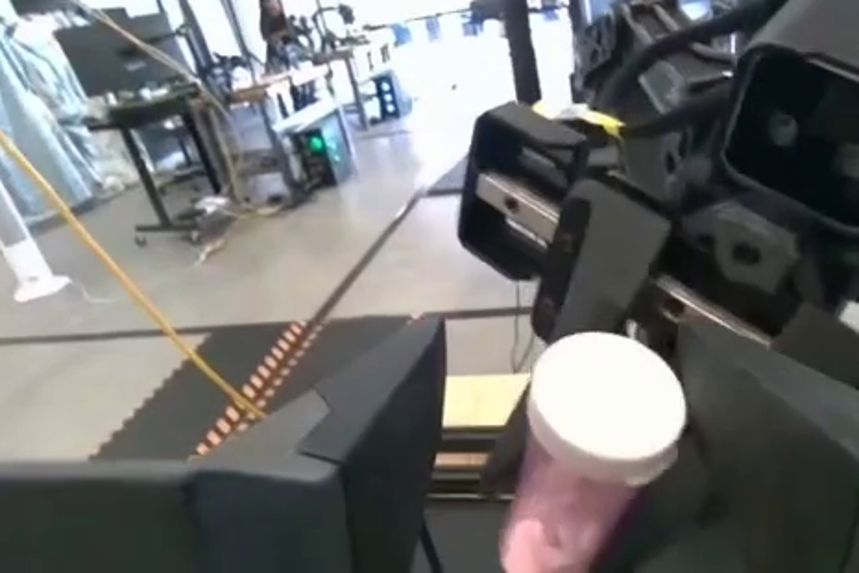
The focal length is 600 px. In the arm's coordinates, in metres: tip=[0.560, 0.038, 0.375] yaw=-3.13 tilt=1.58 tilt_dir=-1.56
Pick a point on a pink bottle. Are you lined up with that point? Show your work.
Pink bottle: at (606, 407)
Where the gripper would land if lowered vertically: (560, 351)
Error right in the image ~ 0.006 m
Error up in the image ~ -0.014 m
Image right, in the arm's axes = (cos(yaw), sin(yaw)) = (cos(-3.13), sin(-3.13)) = (-1.000, -0.012)
Image up, in the arm's axes = (-sin(yaw), cos(yaw)) = (0.012, -1.000)
Move = error right * image right + error up * image up = 0.006 * (-1.000, -0.012) + (-0.014) * (0.012, -1.000) = (-0.006, 0.014) m
Target = tip + move = (0.560, 0.038) + (-0.006, 0.014) = (0.554, 0.052) m
Length of the move = sqrt((-0.006)**2 + 0.014**2) = 0.015 m
Lined up (within 0.02 m)? 0.015 < 0.02, so yes
